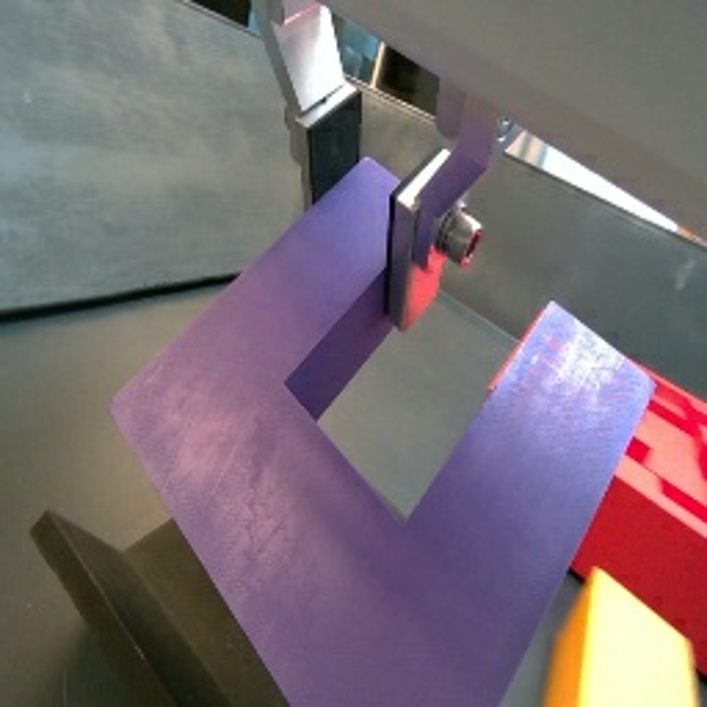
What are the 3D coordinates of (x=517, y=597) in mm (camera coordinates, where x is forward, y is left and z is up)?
(128, -51, -55)

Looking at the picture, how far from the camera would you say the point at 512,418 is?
6.00 inches

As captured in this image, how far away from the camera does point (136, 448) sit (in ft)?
0.50

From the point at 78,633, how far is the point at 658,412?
1.436 ft

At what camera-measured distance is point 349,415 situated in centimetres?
28.8

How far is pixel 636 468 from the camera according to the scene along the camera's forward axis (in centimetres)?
24.0

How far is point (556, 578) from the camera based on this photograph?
0.13 m

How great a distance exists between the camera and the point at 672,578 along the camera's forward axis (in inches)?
8.61

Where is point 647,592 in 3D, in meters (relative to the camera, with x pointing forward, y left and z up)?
(0.226, -0.160, -0.095)

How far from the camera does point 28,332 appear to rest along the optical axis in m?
0.24

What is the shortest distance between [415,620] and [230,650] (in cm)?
6.7

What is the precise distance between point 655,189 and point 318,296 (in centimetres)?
11.8

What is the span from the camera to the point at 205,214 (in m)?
0.36

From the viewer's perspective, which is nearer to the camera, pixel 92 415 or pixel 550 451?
pixel 550 451

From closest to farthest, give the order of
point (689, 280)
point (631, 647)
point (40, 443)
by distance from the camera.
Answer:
point (631, 647) < point (40, 443) < point (689, 280)

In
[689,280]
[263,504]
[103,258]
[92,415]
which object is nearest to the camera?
[263,504]

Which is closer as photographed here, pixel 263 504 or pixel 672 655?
pixel 263 504

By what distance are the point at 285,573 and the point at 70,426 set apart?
134 mm

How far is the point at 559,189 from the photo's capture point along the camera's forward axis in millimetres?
493

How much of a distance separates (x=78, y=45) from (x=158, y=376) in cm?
24.8

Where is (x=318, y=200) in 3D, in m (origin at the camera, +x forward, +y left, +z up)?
(0.203, 0.013, 0.054)

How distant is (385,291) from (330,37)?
85 mm
